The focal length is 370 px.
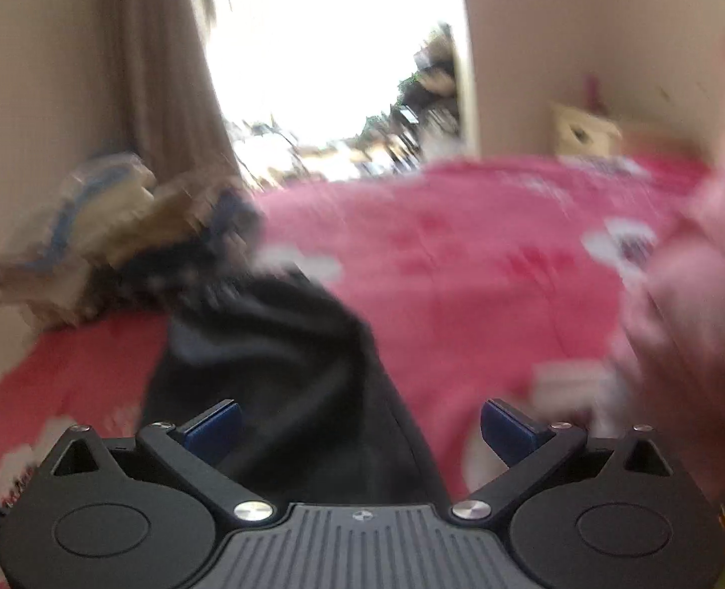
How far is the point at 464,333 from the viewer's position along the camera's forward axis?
391 millimetres

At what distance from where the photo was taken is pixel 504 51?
5.004 feet

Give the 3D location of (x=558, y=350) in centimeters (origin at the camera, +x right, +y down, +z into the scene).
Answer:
(19.9, 5.6, 35.0)

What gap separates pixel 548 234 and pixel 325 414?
459 millimetres

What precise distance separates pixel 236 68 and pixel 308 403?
3.089 metres

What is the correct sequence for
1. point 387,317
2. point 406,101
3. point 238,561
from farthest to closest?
point 406,101
point 387,317
point 238,561

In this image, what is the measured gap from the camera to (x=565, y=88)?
59.96 inches

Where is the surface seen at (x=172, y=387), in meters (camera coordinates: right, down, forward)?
(-0.183, 0.088, 0.329)

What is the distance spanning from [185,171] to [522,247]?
5.220ft

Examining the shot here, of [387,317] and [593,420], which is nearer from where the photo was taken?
[593,420]

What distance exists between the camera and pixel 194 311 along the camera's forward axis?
411 millimetres

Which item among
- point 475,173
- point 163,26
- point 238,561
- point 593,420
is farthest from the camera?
point 163,26

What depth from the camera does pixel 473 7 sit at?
4.656 feet

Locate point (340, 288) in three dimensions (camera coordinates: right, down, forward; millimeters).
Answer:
(-28, -8, 497)

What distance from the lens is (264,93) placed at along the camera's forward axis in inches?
107.08

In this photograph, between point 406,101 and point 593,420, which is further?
point 406,101

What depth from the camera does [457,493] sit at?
0.780ft

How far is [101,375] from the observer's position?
1.347 feet

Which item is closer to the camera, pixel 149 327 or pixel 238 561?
pixel 238 561

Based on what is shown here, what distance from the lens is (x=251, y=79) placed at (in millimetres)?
2634

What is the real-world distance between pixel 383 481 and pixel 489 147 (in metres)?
1.941

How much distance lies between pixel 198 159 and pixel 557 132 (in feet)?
5.706

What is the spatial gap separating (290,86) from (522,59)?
75.28 inches
